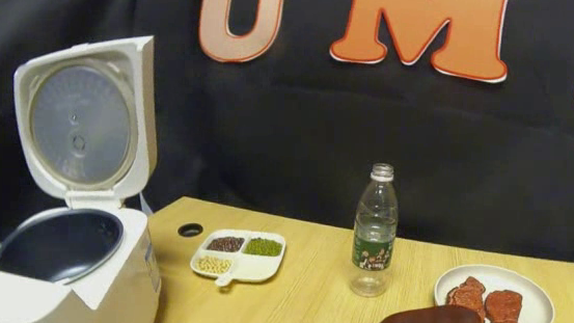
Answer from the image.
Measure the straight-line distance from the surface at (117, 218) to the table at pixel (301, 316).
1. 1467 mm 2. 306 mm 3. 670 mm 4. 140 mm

2

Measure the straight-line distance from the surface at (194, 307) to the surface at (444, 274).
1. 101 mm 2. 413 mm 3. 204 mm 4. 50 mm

2

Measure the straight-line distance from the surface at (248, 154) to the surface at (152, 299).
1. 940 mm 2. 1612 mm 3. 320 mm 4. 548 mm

4

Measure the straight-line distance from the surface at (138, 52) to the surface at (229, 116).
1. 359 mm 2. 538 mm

2

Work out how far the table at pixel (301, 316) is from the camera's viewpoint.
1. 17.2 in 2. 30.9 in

1

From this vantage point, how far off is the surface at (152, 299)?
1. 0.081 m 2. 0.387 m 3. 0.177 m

2

